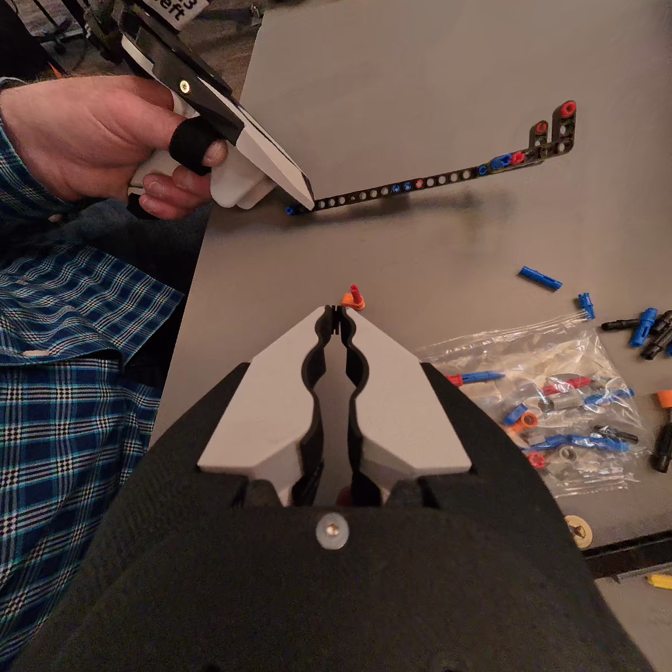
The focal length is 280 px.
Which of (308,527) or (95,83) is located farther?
(95,83)

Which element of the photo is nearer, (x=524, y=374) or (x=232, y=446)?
(x=232, y=446)

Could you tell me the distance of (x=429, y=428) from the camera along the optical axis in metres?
0.073

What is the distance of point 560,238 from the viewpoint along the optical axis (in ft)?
0.612

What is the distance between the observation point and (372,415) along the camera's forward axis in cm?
7.6

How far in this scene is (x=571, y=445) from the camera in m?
0.144

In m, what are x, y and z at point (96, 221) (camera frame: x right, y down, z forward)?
(-0.261, -0.125, 0.307)

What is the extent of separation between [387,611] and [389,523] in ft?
0.038

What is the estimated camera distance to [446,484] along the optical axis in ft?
0.199

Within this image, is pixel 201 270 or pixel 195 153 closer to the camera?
pixel 195 153

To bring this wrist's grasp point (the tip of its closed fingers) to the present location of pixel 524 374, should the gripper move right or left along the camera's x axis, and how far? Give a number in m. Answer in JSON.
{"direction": "right", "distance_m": 0.107}

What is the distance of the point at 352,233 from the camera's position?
22.1cm

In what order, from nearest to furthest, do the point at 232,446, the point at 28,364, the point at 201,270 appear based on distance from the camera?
the point at 232,446
the point at 28,364
the point at 201,270

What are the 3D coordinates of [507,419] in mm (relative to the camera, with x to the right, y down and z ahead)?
(92, 44, 151)

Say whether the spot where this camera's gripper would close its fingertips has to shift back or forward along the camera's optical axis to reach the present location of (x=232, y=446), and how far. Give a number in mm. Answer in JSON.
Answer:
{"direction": "back", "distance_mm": 85}

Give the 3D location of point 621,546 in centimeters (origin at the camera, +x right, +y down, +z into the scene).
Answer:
(13.0, 9.6, 12.8)

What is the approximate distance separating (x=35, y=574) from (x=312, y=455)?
0.628ft

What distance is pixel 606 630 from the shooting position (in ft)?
0.138

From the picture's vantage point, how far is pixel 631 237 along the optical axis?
17.7 cm

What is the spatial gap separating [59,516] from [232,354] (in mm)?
127

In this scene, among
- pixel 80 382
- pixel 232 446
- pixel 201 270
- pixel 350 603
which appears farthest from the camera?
pixel 201 270

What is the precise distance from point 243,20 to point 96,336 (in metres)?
2.638

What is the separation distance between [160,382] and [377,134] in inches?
11.89

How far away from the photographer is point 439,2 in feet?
0.997

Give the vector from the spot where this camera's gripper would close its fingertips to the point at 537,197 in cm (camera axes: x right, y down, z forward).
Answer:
(14.3, -8.4, 4.7)

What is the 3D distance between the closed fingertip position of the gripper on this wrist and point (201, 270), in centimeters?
14.7

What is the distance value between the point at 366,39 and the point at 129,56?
9.57 inches
